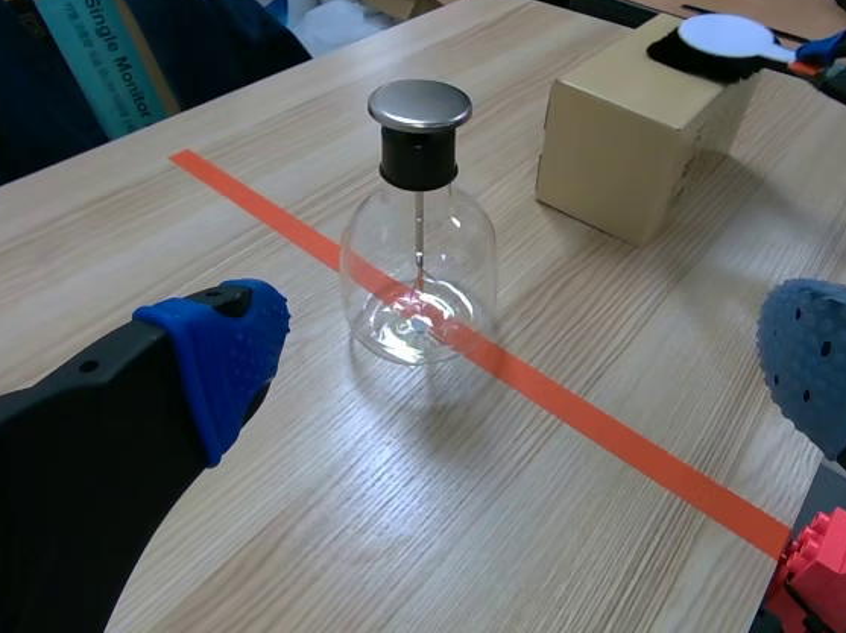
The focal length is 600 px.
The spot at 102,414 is 23.1 cm above the tabletop.
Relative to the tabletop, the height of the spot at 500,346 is 0.0 cm.
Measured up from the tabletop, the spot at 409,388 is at 0.0 cm.
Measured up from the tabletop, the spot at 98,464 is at 22.7 cm.
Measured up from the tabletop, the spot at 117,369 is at 23.3 cm.
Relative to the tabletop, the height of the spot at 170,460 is 21.5 cm.
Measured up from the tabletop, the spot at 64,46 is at 5.6 cm.
